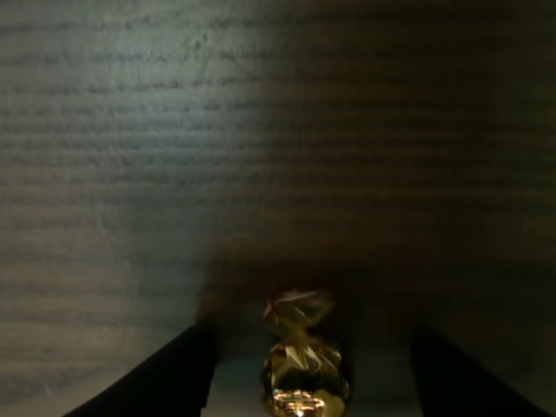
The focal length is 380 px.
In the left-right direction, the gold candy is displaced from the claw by 0.2 cm to the left.
